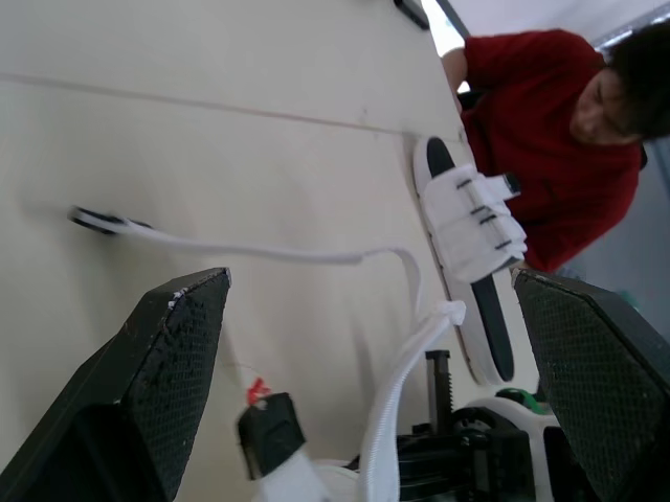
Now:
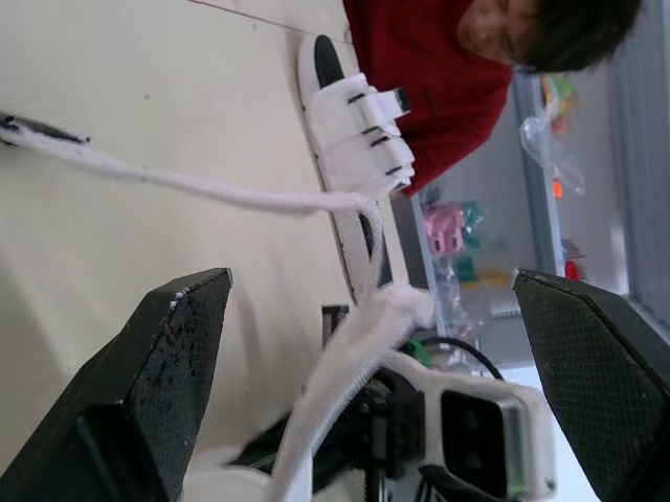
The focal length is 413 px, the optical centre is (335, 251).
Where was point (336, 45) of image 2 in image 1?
[448, 144]
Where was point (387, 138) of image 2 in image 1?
[495, 216]
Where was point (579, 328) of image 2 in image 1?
on the gripper
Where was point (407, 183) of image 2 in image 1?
[521, 258]
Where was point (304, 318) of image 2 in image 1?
[417, 373]
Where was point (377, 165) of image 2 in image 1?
[486, 241]
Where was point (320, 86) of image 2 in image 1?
[432, 176]
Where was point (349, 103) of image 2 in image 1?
[457, 188]
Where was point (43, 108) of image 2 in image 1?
[241, 196]
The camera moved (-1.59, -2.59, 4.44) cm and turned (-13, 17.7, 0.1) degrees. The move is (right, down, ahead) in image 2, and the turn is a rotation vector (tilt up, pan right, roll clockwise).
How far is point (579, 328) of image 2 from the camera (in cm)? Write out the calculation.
Match in image 1: it moves with the camera, so can't triangulate
Estimated depth ~ 7.4 cm
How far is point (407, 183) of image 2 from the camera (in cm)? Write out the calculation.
Match in image 1: (521, 258)
Lens distortion: small
With the camera's turn undone = (521, 258) rotated by (13, -17.7, -0.1) degrees = (384, 165)
Disparity in x = 384 - 407 = -23 px
Pixels from centre = 384 - 335 = 49 px
Depth = (focal length * move right - pixels from centre * move ahead) / disparity = (413 * (-1.59) - 49 * 4.44) / (-23) = (-656.67 - 217.56) / (-23) = -874.23 / (-23) = 38.0 cm
